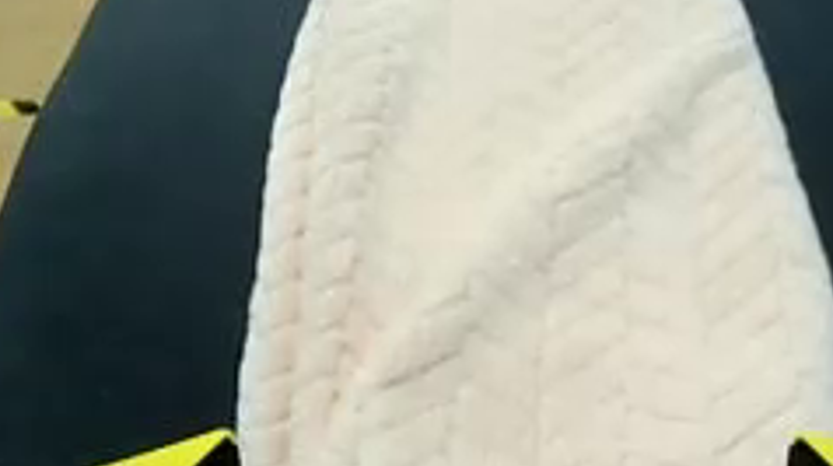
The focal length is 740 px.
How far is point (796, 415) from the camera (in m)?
0.197
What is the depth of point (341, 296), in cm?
24.8
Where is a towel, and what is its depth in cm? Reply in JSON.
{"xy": [547, 345], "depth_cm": 22.6}
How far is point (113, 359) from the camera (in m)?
0.253
